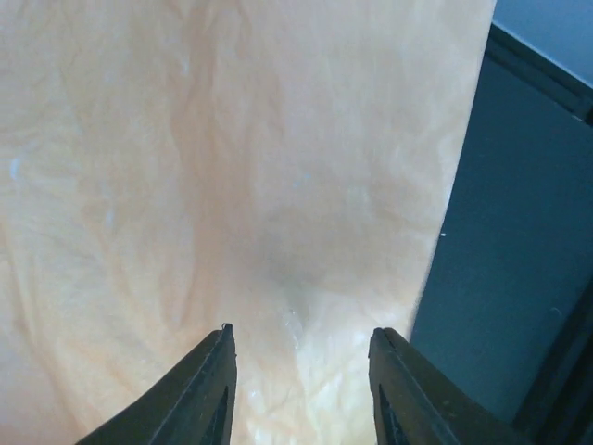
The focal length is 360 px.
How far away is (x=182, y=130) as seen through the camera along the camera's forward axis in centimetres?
21.6

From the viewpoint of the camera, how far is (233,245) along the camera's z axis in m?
0.21

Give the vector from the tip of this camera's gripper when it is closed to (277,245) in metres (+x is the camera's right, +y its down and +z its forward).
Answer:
(-0.012, -0.021, 0.119)

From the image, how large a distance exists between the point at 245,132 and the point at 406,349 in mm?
172

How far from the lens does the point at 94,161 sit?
21.1 cm

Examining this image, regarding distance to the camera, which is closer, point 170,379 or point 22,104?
point 170,379

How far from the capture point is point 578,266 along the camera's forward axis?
228 millimetres

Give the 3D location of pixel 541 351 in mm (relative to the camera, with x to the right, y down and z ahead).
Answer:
(155, 80, 223)

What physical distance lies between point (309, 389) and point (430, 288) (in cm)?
9.3

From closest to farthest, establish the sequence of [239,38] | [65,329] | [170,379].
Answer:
[170,379]
[65,329]
[239,38]

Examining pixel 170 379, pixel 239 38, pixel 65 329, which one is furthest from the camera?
pixel 239 38

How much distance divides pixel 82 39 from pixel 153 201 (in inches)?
4.28

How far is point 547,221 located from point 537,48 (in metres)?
0.11

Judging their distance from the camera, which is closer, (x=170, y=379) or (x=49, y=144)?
(x=170, y=379)

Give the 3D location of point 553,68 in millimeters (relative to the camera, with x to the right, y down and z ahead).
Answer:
(172, -102, 236)

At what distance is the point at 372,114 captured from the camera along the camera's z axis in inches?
8.83

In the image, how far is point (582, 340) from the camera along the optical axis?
0.744 ft

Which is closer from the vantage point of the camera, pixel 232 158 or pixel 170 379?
pixel 170 379

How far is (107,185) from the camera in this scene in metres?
0.21

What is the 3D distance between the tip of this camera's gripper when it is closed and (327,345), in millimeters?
121

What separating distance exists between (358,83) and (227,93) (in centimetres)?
8.1

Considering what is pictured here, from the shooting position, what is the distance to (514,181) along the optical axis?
0.751ft

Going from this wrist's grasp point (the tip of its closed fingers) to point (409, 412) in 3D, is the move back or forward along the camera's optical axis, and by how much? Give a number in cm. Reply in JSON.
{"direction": "back", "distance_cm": 2.6}

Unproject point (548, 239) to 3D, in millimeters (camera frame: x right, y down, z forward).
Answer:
(162, 10, 228)

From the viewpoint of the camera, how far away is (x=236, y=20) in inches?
8.82

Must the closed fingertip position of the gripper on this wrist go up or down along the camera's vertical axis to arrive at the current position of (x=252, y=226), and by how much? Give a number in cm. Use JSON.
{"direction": "up", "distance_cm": 3.1}

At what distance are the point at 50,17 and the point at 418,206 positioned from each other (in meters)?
0.25
